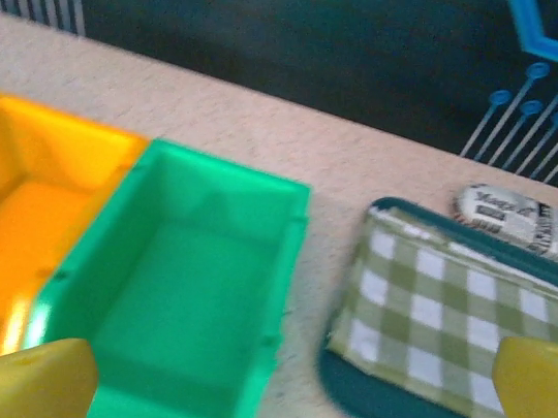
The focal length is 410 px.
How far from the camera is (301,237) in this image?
10.27 inches

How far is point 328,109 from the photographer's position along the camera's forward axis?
0.501 m

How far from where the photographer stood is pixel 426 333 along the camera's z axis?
1.013ft

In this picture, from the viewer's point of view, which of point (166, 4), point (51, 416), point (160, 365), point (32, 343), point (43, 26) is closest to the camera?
point (51, 416)

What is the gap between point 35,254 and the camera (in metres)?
0.296

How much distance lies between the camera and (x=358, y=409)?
263mm

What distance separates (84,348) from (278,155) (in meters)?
0.355

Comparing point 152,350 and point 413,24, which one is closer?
point 152,350

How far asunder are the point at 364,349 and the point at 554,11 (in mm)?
362

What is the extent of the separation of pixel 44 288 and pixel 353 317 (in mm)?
201

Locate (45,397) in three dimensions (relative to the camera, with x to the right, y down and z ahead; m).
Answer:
(-0.045, 0.037, 0.078)

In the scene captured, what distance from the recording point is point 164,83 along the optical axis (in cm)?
48.1

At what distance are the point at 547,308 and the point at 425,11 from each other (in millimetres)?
305

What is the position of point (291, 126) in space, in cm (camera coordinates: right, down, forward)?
(1.5, -9.7, 47.3)

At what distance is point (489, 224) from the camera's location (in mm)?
383

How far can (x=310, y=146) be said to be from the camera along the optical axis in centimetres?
45.5

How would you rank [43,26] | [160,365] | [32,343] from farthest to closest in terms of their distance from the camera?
[43,26]
[160,365]
[32,343]

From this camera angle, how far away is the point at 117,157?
301 millimetres

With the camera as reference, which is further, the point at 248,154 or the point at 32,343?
the point at 248,154

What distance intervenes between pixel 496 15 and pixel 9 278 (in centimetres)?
47.8

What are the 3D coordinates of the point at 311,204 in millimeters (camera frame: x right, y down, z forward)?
(32, -4, 393)

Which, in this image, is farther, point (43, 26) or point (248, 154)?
point (43, 26)

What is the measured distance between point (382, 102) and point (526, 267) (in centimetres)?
23.7
